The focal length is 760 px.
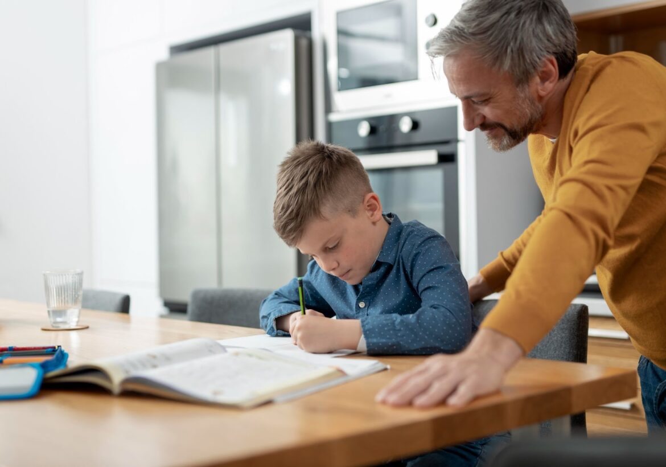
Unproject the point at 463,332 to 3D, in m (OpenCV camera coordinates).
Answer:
(0.20, 0.15, 1.16)

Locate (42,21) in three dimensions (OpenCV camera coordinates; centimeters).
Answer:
(-154, -112, 405)

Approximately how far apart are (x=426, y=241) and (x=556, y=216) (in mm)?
432

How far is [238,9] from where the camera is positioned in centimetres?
327

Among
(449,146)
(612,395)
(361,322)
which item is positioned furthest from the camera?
(449,146)

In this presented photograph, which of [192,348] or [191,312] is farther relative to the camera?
[191,312]

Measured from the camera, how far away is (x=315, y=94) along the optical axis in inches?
117

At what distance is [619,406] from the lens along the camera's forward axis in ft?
7.11

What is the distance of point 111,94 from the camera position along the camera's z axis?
3.97 metres

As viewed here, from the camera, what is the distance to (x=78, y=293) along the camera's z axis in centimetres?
168

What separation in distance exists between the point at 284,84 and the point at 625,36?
4.16 ft

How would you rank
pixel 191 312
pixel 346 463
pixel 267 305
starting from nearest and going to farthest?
pixel 346 463 < pixel 267 305 < pixel 191 312

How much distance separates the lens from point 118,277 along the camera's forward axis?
156 inches

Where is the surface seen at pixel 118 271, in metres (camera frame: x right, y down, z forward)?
(-1.12, 0.20, 3.97)

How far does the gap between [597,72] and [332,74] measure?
1827 millimetres

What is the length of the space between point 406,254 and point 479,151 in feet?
4.14

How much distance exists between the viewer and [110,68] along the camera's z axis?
396cm

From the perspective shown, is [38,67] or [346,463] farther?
[38,67]

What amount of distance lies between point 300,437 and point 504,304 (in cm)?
31

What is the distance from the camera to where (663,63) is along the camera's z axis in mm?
2664

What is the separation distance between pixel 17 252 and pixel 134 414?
3.44 m

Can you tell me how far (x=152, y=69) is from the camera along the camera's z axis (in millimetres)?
3689

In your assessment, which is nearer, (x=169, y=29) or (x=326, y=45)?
(x=326, y=45)
